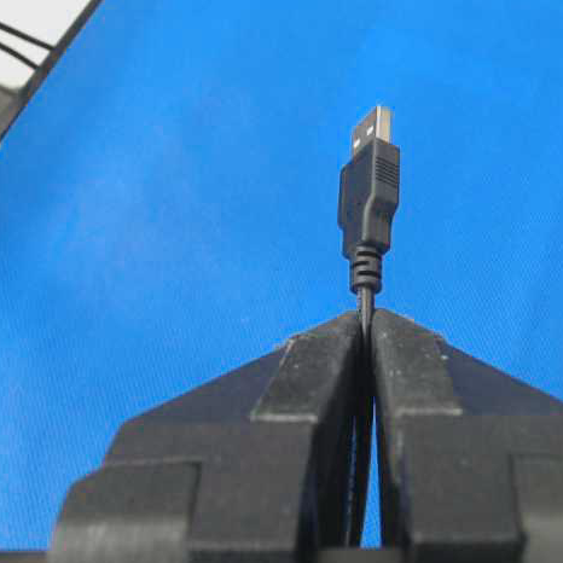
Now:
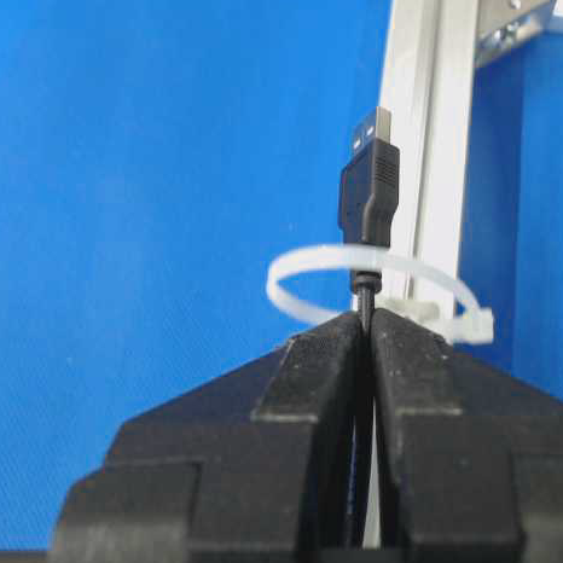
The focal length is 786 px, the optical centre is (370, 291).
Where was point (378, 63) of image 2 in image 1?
out of view
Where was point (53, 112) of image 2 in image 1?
hidden
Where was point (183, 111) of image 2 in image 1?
[515, 213]
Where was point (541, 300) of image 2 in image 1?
out of view
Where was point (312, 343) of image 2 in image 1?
on the gripper
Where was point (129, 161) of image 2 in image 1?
[463, 253]
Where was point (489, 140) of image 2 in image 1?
out of view
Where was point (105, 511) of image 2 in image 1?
on the gripper
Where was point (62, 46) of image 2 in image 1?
[406, 128]
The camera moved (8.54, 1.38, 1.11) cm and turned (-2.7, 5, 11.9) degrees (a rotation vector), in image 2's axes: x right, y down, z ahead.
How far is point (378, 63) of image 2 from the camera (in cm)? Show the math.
In image 1: out of view, so can't triangulate
Depth by eye ≈ 29.2 cm
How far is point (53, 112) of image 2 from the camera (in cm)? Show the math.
In image 1: hidden, so can't triangulate
Depth by eye ≈ 27.3 cm
